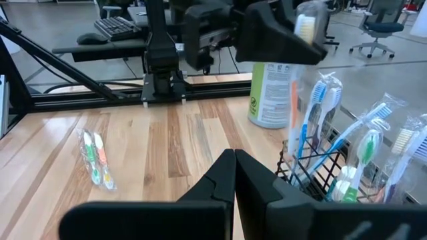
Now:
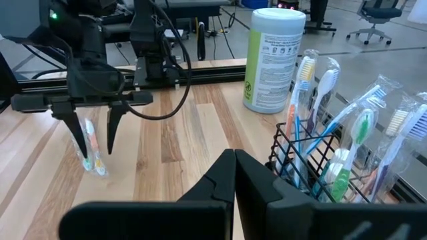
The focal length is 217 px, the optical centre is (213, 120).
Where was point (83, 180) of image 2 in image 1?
[91, 194]
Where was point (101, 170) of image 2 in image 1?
[110, 184]
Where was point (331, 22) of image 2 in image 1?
[333, 36]
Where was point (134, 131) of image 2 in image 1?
[142, 145]
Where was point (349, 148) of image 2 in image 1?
[356, 166]
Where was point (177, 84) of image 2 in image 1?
[183, 99]
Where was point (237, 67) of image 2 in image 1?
[242, 82]
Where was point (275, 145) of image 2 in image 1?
[281, 161]
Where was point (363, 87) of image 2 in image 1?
[369, 103]
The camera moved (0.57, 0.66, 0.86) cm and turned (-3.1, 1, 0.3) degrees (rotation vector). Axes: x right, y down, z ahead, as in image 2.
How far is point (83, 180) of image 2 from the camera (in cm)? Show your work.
Match in image 1: (91, 194)
Lens distortion: small
Corrected for the turn = (91, 194) rotated by (3.1, -1, -0.3) degrees = (88, 182)
Disparity in x = 88 - 83 = 5 px, too small to triangulate
Depth by eye ≈ 35.3 cm
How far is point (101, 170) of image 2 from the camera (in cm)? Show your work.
Match in image 1: (110, 184)
Lens distortion: small
Corrected for the turn = (110, 184) rotated by (3.1, -1, -0.3) degrees = (107, 172)
Disparity in x = 107 - 101 = 6 px, too small to triangulate
Depth by eye ≈ 36.4 cm
